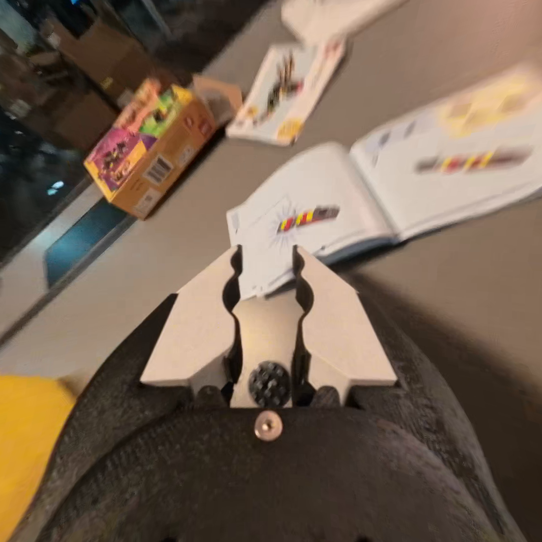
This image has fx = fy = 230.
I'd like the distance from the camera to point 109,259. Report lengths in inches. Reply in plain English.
11.8 inches from the camera.
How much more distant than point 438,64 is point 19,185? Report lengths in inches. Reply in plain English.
105.9 inches.
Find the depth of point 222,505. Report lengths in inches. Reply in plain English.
1.6 inches, roughly.
